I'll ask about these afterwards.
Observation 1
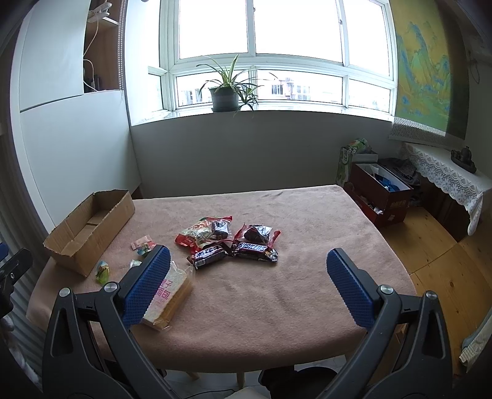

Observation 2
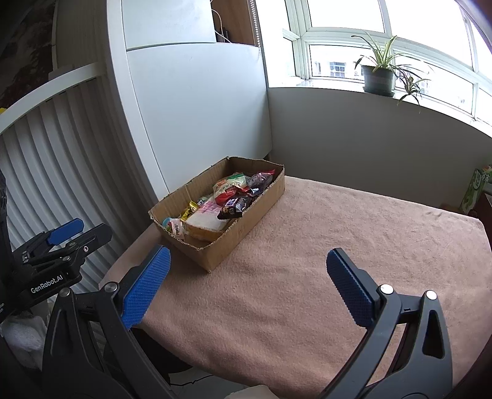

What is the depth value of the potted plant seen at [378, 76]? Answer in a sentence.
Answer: Seen from the camera, the potted plant seen at [378, 76] lies at a depth of 501 mm.
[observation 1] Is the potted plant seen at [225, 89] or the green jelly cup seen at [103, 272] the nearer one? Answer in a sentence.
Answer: Measured from the camera, the closer of the potted plant seen at [225, 89] and the green jelly cup seen at [103, 272] is the green jelly cup.
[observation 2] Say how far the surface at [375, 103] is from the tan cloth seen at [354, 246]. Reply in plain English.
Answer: Straight-line distance, the surface at [375, 103] to the tan cloth seen at [354, 246]: 635 mm.
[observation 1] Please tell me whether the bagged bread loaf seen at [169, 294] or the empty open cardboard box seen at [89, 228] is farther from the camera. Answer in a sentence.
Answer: Ranking the bagged bread loaf seen at [169, 294] and the empty open cardboard box seen at [89, 228] by depth, the farther comes out as the empty open cardboard box.
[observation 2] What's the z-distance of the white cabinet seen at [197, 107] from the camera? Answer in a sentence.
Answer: Judging by eye, the white cabinet seen at [197, 107] is 470 mm from the camera.
